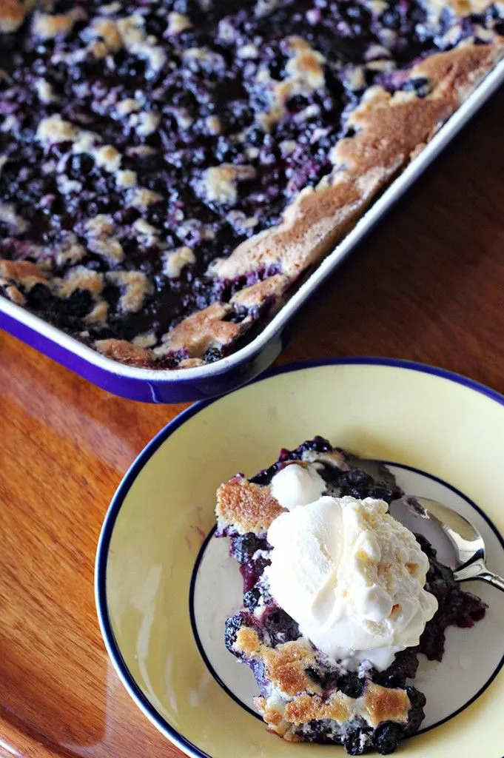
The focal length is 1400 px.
Does the scoop of vanilla ice cream near column 350, row 579 surpass 2 centimetres in width? Yes or no?
Answer:
Yes
Longest side of the scoop of vanilla ice cream near column 350, row 579 — how long? Reply in plain English.
Answer:
Estimated 7.0 centimetres.
I need the width of the dessert portion in bowl near column 334, row 600. Reply in plain English.
Answer:
Probably around 7.6 centimetres.
The dessert portion in bowl near column 334, row 600 is how far from the scoop of vanilla ice cream near column 350, row 579? Reply in plain English.
Answer:
Best guess: 0.9 centimetres.
How far is the scoop of vanilla ice cream near column 350, row 579 from where the picture was taken? Reply in plain English.
Answer:
45.3 centimetres or so.
